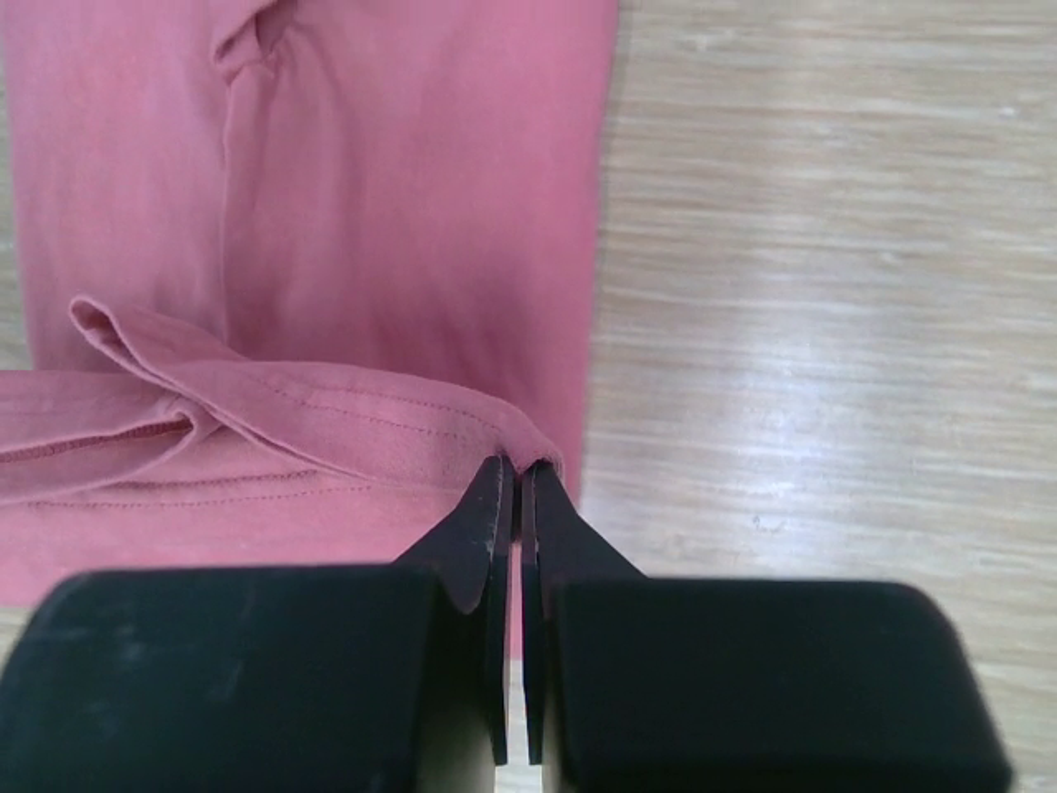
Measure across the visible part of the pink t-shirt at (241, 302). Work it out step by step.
True size ≈ 22.6 cm
Endpoints: (27, 302), (590, 302)
Size in the image = 590 − 27 = 563 px
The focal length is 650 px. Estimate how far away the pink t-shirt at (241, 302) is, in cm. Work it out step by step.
Distance = focal length × true size ÷ size in the image = 650 × 22.6 ÷ 563 = 26.1 cm
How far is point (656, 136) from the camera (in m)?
0.23
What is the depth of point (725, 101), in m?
0.22
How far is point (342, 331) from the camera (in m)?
0.24
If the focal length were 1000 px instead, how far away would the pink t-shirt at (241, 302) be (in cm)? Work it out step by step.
Distance = focal length × true size ÷ size in the image = 1000 × 22.6 ÷ 563 = 40.1 cm
